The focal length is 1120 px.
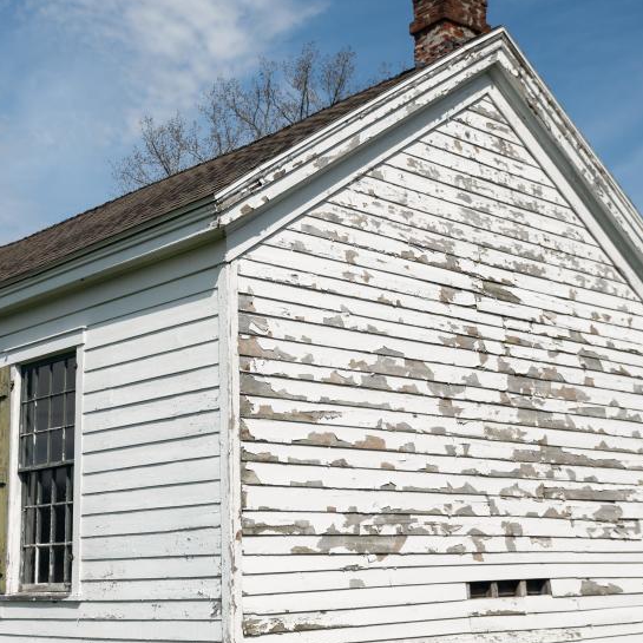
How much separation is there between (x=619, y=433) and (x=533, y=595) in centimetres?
223

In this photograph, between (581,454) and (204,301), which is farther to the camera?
(581,454)

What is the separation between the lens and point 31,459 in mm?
9837

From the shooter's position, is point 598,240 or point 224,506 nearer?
point 224,506

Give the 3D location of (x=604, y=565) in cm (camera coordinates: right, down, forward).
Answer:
(275, 238, 1118)

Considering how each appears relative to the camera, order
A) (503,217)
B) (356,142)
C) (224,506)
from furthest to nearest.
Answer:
1. (503,217)
2. (356,142)
3. (224,506)

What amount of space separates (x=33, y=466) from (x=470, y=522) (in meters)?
3.85

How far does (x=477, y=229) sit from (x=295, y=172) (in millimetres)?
2624

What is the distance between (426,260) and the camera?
10.2m

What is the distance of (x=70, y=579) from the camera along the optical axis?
9345 mm

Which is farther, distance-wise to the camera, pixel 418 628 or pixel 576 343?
pixel 576 343

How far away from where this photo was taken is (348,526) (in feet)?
28.6

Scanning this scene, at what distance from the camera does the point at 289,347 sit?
340 inches

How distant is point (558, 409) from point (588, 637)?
84.8 inches

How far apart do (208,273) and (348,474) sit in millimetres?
1932

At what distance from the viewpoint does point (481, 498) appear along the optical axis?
32.8 ft

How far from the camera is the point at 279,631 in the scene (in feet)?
26.3

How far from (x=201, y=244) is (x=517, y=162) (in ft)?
14.1

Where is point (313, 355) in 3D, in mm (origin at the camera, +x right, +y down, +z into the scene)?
(-68, 268, 8819)

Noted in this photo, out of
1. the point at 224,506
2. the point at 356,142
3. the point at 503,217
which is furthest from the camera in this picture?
the point at 503,217

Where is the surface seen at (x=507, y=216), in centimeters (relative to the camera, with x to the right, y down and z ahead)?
(183, -104, 1122)

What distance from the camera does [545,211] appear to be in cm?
1174

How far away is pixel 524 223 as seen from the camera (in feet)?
37.4
